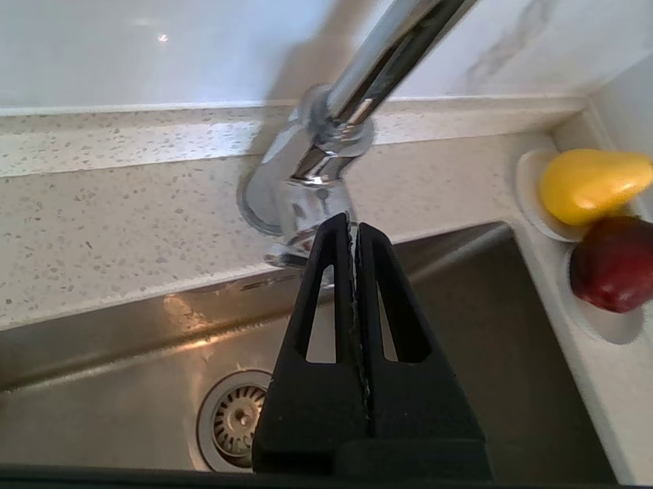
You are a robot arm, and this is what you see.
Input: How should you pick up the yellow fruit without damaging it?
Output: Close your gripper gently around its middle and lift it slowly, without squeezing hard.
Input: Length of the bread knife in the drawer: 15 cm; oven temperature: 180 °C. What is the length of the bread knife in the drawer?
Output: The bread knife in the drawer is 15 cm long.
Input: Are the camera and the tap seen at (318, 170) less than 0.1 meters apart? Format: JSON
Output: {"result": false}
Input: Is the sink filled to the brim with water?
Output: No, the sink is not filled with water.
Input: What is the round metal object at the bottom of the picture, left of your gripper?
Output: It is the sink's drain strainer.
Input: Give the depth of the point at (165, 35) relative to the camera. Answer in m. Format: JSON
Output: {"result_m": 0.209}
